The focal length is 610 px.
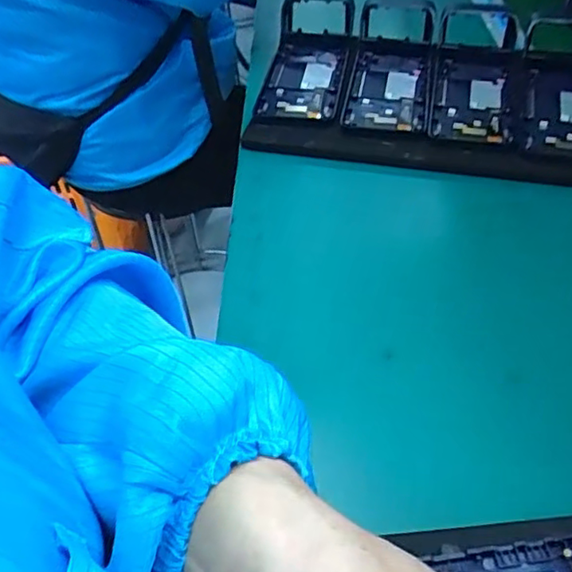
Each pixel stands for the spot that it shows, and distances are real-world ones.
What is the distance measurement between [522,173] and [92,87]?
1.742 feet

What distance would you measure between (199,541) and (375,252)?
35.3 centimetres

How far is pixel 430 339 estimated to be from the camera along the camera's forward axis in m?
0.519

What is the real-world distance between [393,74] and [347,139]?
125 millimetres

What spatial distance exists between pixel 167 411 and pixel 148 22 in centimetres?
65.1

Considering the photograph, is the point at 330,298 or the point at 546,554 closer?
the point at 546,554

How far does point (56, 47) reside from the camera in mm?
706

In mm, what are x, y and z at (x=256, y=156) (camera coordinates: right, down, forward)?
(-27, -121, 566)

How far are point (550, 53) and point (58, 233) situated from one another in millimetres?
571

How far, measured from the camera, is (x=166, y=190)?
0.943 m

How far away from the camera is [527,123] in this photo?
1.815 feet

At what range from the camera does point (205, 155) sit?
886 mm

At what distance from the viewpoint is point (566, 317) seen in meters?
0.486

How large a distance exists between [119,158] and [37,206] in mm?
520

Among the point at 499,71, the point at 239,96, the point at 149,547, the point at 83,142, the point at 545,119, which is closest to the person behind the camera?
the point at 149,547

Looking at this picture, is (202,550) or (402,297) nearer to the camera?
(202,550)

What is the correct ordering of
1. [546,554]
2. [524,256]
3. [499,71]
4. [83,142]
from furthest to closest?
[83,142] → [499,71] → [524,256] → [546,554]

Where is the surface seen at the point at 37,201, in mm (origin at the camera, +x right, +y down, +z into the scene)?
(-130, -44, 322)

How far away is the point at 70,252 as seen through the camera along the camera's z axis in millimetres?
311

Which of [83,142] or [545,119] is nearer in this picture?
[545,119]

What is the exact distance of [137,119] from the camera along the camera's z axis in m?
0.810

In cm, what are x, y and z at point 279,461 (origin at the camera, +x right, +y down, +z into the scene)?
(-0.2, 6.1, 21.3)

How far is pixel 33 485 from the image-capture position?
217 millimetres
